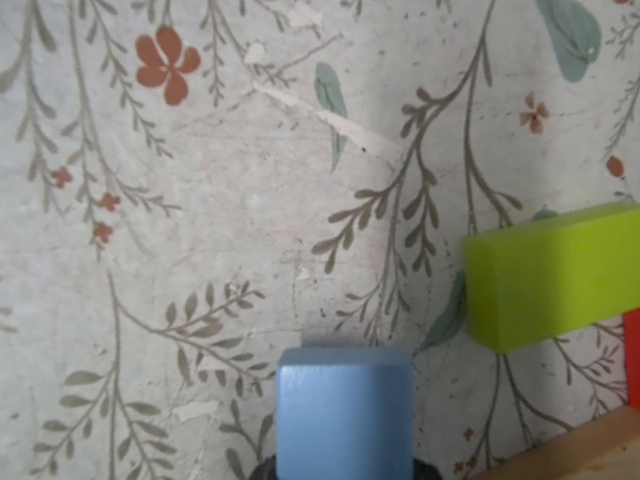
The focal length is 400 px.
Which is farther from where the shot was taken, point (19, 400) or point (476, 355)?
point (476, 355)

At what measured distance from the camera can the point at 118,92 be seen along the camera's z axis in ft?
0.30

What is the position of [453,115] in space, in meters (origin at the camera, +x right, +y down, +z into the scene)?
(0.038, -0.033, 0.112)

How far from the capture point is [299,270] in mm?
105

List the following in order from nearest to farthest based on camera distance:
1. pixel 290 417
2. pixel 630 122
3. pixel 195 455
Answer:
pixel 290 417
pixel 195 455
pixel 630 122

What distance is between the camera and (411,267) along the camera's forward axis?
11.3 centimetres

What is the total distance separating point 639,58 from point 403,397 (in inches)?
5.17

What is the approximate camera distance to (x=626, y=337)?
13.5cm

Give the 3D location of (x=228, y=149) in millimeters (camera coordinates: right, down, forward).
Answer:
(-21, -20, 99)

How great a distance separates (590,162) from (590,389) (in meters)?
0.08

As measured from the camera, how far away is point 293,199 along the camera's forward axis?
0.10 m

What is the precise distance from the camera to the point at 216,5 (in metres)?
0.10

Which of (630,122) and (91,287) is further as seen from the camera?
(630,122)

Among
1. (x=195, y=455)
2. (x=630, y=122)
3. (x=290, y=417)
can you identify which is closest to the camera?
(x=290, y=417)

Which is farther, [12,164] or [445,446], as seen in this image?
[445,446]

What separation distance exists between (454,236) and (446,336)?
0.03 metres

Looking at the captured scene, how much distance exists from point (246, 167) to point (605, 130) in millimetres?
116

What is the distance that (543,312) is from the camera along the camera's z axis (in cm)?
10.8

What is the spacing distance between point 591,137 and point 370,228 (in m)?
0.08

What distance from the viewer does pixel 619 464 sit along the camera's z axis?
0.406 ft

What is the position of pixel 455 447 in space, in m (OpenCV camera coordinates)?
(0.044, 0.062, 0.123)

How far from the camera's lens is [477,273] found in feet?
0.36
